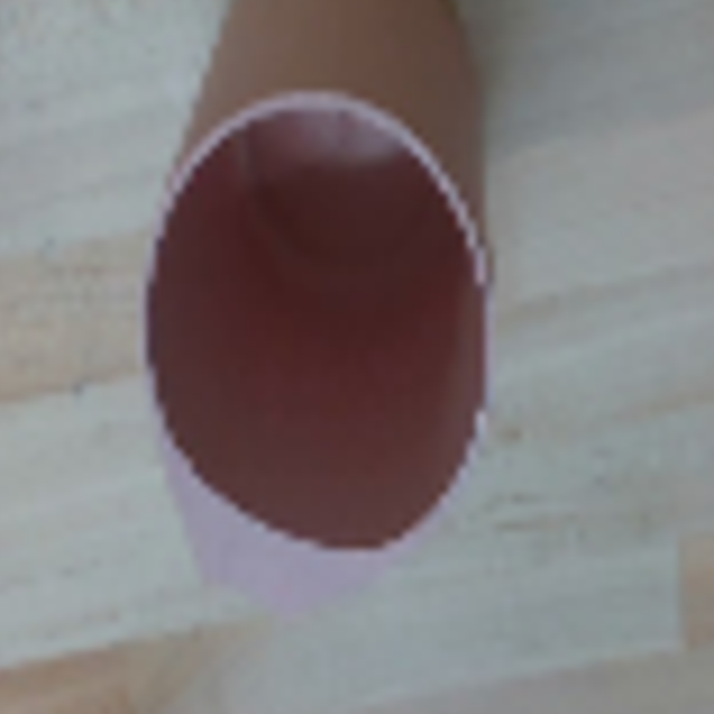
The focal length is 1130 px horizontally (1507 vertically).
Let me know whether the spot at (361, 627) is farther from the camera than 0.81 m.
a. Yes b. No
b.
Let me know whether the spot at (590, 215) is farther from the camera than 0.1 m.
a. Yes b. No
a.
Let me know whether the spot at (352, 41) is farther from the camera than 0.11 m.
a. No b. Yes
b.
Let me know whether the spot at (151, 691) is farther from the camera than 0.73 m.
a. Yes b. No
b.
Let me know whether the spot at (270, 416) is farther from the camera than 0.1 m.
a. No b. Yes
b.
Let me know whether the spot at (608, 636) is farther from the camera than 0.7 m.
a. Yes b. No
b.
